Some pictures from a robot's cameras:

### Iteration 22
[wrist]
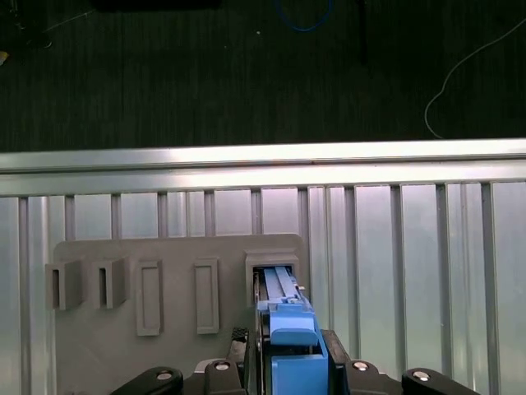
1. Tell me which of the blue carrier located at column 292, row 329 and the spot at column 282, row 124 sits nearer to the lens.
the blue carrier located at column 292, row 329
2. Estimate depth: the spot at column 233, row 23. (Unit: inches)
43.3 inches
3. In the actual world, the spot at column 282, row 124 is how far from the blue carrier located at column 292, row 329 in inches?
40.8 inches

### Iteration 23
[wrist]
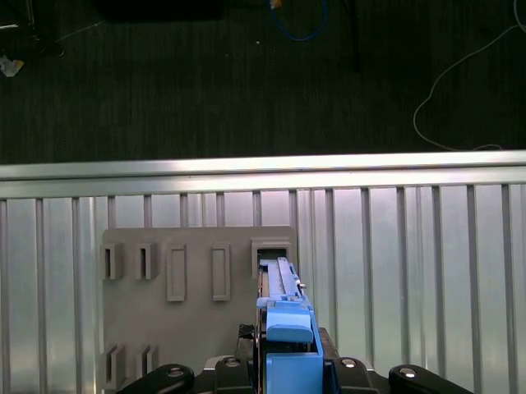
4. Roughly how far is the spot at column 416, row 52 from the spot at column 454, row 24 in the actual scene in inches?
7.4 inches
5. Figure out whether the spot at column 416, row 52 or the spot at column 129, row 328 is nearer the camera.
the spot at column 129, row 328
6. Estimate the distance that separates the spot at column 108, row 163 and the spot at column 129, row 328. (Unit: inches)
7.1 inches
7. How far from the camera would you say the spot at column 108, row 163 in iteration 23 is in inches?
13.9 inches
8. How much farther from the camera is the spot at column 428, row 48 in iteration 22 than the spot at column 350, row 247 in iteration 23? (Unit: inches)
30.4 inches

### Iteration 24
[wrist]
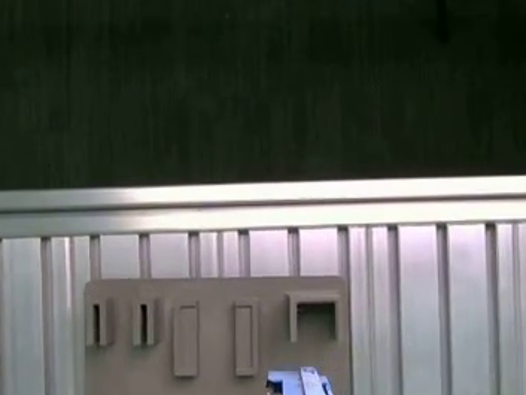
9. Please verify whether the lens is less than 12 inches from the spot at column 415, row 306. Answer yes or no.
no
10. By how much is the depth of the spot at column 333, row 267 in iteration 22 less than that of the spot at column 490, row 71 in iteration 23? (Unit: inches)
37.3 inches
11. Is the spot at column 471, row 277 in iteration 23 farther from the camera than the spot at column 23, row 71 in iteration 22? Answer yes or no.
no

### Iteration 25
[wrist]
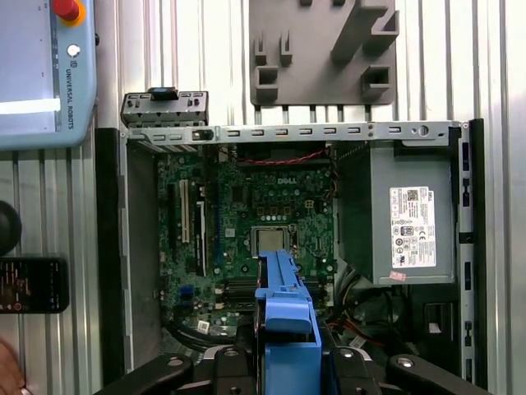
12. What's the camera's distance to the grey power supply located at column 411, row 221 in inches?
12.2 inches
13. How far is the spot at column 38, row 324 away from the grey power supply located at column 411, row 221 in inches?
20.6 inches
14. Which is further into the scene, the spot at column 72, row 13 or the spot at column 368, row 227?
the spot at column 72, row 13
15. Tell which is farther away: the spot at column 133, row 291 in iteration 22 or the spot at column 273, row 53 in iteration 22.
the spot at column 273, row 53 in iteration 22
